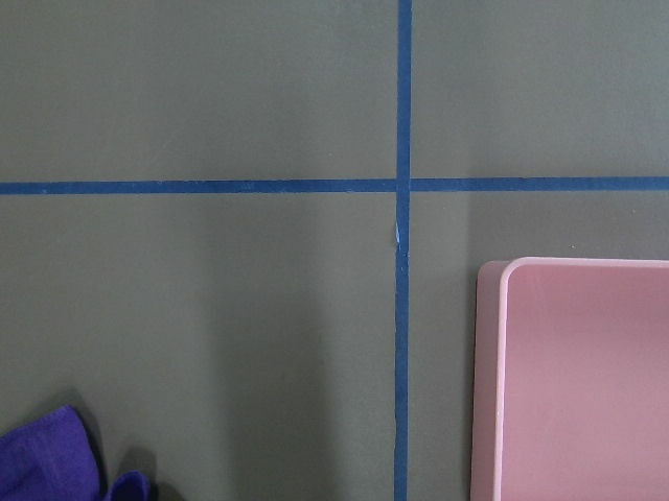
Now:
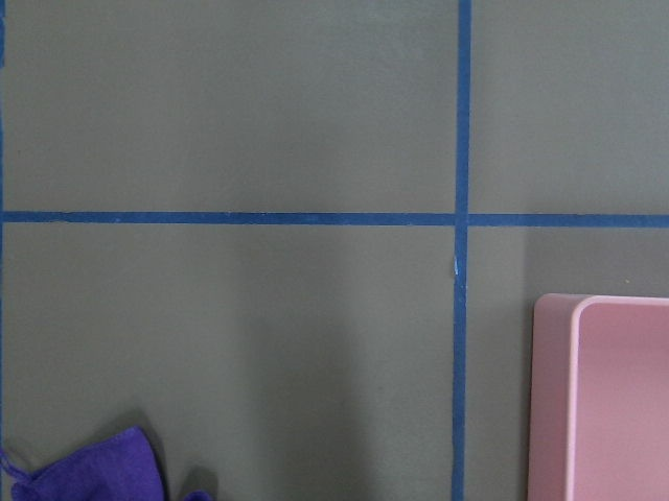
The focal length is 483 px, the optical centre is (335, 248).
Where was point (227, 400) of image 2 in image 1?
[164, 377]
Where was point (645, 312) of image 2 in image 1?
[591, 279]
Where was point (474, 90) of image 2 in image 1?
[414, 48]
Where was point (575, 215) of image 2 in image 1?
[520, 179]
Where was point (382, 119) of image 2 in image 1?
[319, 80]
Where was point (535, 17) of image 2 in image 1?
out of view
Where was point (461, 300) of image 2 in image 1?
[403, 269]
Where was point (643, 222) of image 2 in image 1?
[590, 186]
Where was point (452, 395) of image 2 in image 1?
[395, 367]
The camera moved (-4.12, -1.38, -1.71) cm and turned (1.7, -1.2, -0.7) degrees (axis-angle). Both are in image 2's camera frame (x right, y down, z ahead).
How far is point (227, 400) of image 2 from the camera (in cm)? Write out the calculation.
Same point in image 1: (164, 377)
Lens distortion: small
With the camera's turn undone = (164, 377) rotated by (-1.7, 1.2, 0.7) degrees = (172, 389)
Disparity in x = 172 - 227 = -55 px
Pixels from centre = 172 - 335 = -163 px
Depth = (focal length * move right - pixels from centre * move ahead) / disparity = (483 * (-4.12) - (-163) * (-1.71)) / (-55) = (-1989.96 - 278.73) / (-55) = -2268.69 / (-55) = 41.2 cm
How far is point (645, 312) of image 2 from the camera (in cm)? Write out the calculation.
Same point in image 1: (591, 279)
Lens distortion: small
With the camera's turn undone = (591, 279) rotated by (-1.7, 1.2, 0.7) degrees = (604, 297)
Disparity in x = 604 - 645 = -41 px
Pixels from centre = 604 - 335 = 269 px
Depth = (focal length * move right - pixels from centre * move ahead) / disparity = (483 * (-4.12) - 269 * (-1.71)) / (-41) = (-1989.96 - (-459.99)) / (-41) = -1529.97 / (-41) = 37.3 cm
